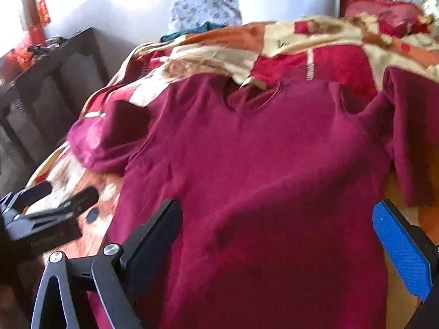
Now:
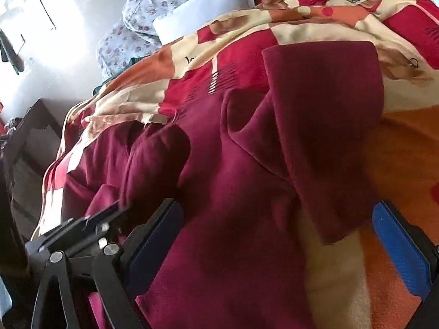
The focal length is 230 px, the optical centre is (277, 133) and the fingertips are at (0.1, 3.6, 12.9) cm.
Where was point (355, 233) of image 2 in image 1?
[415, 211]
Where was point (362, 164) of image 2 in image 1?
[427, 168]
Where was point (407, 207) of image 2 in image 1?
out of view
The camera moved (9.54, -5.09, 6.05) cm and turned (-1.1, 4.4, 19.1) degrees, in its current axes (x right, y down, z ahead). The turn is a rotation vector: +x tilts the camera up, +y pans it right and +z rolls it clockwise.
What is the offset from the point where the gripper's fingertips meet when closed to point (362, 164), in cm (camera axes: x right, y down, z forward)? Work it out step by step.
Match in image 1: (427, 168)
Lens distortion: too large to triangulate
Depth ≈ 20.0 cm
Right of the camera ≈ 7.8 cm
Down from the camera ≈ 2.9 cm
From the fingertips = (right, down, depth) − fingertips = (7.8, 2.9, 20.0) − (0.1, 3.6, 12.9) = (7.7, -0.7, 7.1) cm
Between the fingers? no
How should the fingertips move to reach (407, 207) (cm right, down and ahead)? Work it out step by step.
Match in image 1: out of view, so can't triangulate
Depth ≈ 17.0 cm
Right of the camera ≈ 11.3 cm
Down from the camera ≈ 6.5 cm
From the fingertips = (right, down, depth) − fingertips = (11.3, 6.5, 17.0) − (0.1, 3.6, 12.9) = (11.2, 2.9, 4.1) cm
Between the fingers? no
